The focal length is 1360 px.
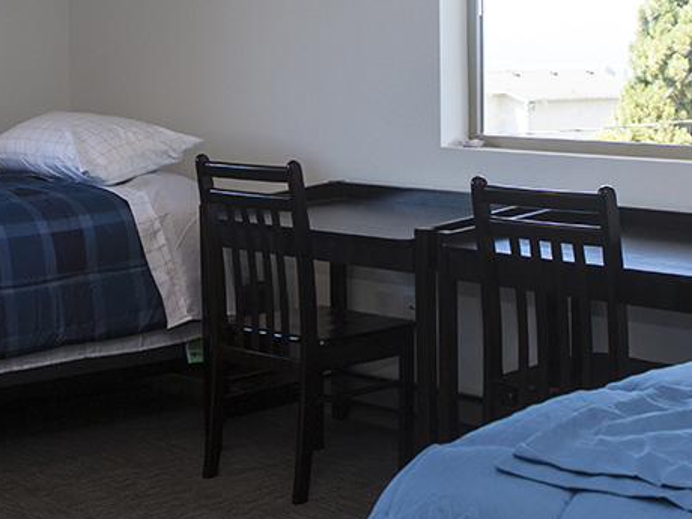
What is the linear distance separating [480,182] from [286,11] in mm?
1734

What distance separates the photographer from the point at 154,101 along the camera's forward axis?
4.90 metres

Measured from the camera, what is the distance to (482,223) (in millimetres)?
2957

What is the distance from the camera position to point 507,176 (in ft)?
13.0

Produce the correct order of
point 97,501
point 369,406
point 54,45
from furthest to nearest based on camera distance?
point 54,45, point 369,406, point 97,501

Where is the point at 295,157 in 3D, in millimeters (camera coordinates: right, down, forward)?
(-166, -338, 4464)

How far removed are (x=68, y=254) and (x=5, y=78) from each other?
1.44m

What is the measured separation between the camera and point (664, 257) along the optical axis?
10.4 feet

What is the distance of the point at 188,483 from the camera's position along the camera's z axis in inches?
143

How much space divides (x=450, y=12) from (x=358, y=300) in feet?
3.17

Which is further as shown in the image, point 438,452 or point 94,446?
point 94,446

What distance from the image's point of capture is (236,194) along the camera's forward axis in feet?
11.6

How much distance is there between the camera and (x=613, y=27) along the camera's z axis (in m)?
3.83

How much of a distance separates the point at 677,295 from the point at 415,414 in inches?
39.5

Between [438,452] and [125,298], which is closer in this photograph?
[438,452]

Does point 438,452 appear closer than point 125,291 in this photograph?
Yes

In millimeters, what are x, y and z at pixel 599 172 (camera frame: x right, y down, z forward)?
(688, -240, 3744)

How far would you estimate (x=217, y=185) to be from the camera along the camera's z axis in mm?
4657

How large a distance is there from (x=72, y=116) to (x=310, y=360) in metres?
1.43

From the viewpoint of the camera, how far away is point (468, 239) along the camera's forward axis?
3416 millimetres

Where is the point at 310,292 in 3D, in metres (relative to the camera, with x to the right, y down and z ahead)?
(-0.09, 0.08, 3.43)

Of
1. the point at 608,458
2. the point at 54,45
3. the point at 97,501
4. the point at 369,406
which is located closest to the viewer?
the point at 608,458

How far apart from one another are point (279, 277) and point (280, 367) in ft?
0.76
